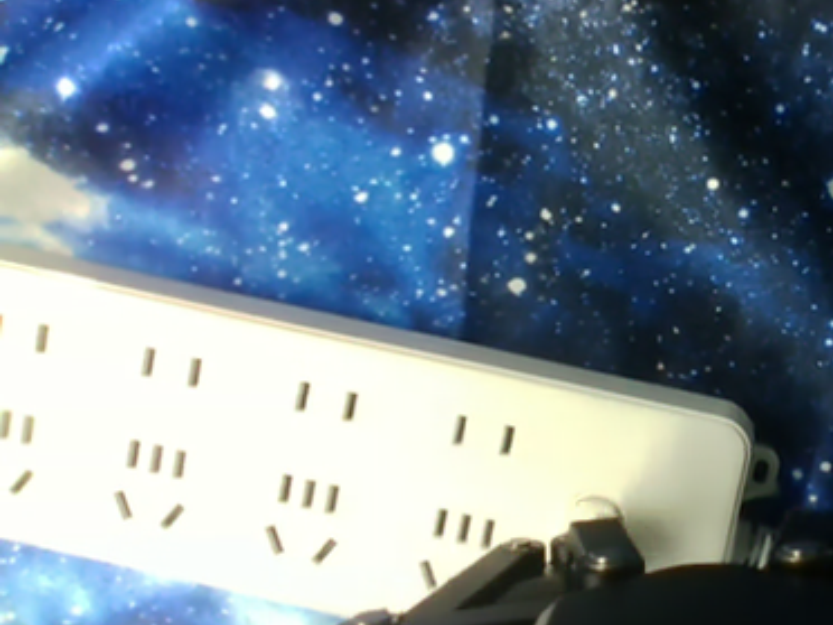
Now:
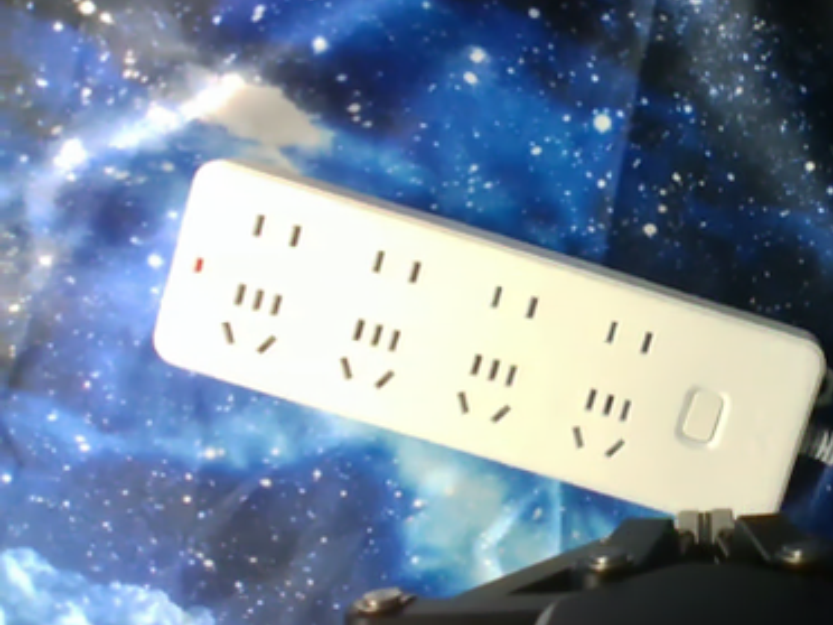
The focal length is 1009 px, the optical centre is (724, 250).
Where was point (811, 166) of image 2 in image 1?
[715, 184]
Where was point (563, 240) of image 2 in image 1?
[406, 310]
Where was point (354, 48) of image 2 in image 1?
[111, 87]
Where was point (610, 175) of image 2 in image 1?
[459, 220]
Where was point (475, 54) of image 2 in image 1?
[270, 80]
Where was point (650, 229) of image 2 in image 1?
[517, 285]
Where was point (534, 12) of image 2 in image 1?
[335, 17]
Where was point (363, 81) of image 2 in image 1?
[132, 129]
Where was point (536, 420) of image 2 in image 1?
[370, 555]
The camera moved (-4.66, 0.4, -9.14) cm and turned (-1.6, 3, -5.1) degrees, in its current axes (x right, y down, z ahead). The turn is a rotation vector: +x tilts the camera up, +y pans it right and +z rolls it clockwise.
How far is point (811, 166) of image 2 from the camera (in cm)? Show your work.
Match in image 1: (715, 184)
Lens distortion: small
With the camera's turn undone = (715, 184) rotated by (1.6, -3, 5.1) degrees = (669, 153)
Parallax in x = 669 - 811 = -142 px
Pixels from centre = 669 - 724 = -55 px
Depth = (focal length * move right - pixels from centre * move ahead) / parallax = (1009 * (-4.66) - (-55) * (-9.14)) / (-142) = (-4701.94 - 502.7) / (-142) = -5204.64 / (-142) = 36.7 cm
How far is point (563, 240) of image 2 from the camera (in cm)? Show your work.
Match in image 1: (406, 310)
Lens distortion: small
With the camera's turn undone = (406, 310) rotated by (1.6, -3, 5.1) degrees = (344, 251)
Parallax in x = 344 - 563 = -219 px
Pixels from centre = 344 - 724 = -380 px
Depth = (focal length * move right - pixels from centre * move ahead) / parallax = (1009 * (-4.66) - (-380) * (-9.14)) / (-219) = (-4701.94 - 3473.2) / (-219) = -8175.14 / (-219) = 37.3 cm
